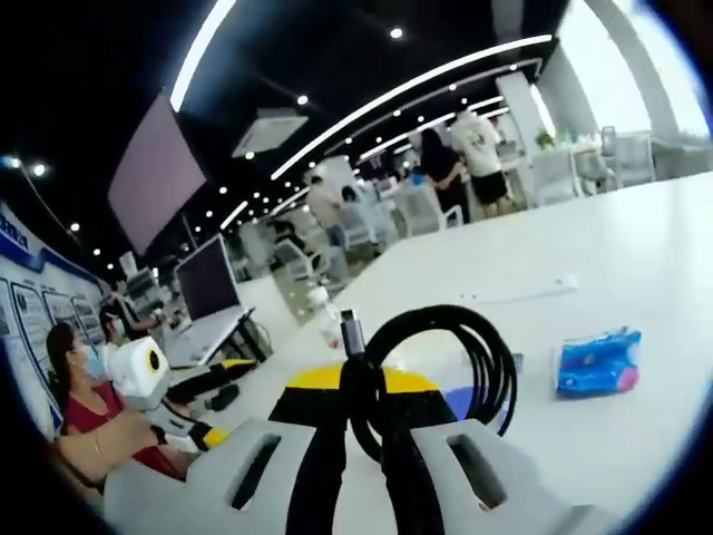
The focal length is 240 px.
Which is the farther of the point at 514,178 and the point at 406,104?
the point at 406,104

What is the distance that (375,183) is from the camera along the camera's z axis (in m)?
3.46

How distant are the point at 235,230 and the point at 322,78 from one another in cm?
348.7

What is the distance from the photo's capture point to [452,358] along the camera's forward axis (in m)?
0.35

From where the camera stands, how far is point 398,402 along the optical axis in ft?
0.24

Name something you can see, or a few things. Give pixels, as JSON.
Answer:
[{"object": "small blue packet", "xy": [597, 361]}, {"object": "coiled black cable", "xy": [447, 358]}, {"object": "table", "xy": [579, 256]}]

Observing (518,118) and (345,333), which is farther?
(518,118)

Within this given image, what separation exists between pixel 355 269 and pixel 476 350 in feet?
10.39

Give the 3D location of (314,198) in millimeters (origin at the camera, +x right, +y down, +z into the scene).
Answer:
(-721, -991, 3526)

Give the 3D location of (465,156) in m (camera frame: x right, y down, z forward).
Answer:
(1.112, -1.139, 2.176)

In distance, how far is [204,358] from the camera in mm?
440

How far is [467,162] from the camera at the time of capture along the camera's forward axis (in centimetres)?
219.8

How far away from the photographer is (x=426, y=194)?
7.037 feet

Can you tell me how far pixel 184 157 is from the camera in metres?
0.44

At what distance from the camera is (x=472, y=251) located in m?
0.69

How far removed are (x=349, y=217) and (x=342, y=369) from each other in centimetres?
294.7

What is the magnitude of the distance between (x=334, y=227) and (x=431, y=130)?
1879mm

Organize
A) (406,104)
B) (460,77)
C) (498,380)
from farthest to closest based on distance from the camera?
(406,104)
(460,77)
(498,380)
